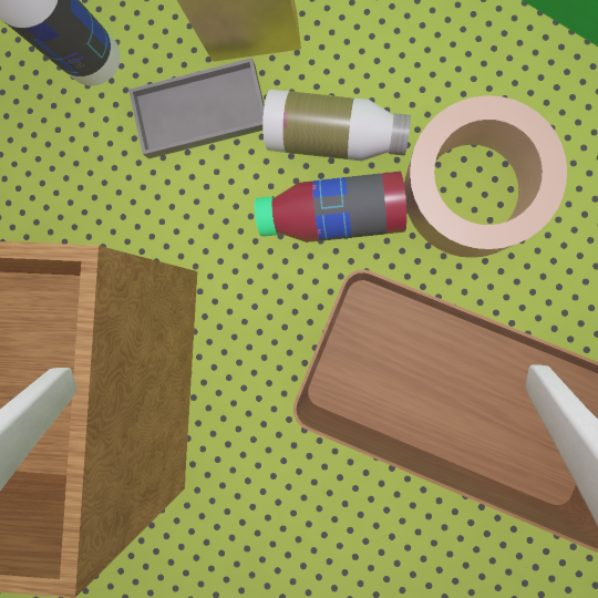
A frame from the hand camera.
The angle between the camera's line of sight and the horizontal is 82°.
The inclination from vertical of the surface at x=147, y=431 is 0°.
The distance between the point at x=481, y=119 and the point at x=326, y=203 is 126 mm.
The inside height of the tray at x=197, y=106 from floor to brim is 8 mm.
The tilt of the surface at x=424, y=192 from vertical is 90°.
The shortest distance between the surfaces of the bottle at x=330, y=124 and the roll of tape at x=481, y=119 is 5 mm.
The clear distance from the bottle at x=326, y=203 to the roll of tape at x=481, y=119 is 5 mm.
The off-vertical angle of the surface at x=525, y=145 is 0°.
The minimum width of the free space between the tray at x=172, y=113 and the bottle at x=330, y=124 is 5 mm.
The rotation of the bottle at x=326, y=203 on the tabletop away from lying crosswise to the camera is 5°.
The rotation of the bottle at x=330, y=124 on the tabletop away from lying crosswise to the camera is 7°.
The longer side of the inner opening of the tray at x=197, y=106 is 100 mm.
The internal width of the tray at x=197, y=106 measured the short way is 50 mm.
